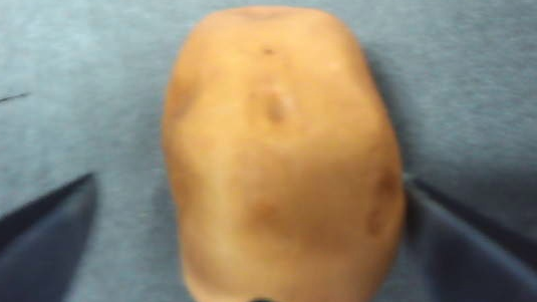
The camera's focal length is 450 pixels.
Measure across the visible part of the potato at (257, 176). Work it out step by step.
True size ≈ 5.7 cm
Edges: (172, 189), (400, 155)
Size in pixels = √((400 − 172)² + (189 − 155)²) = 231 px
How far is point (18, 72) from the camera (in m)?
0.180
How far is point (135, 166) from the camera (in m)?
0.165
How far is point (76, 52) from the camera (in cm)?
18.0
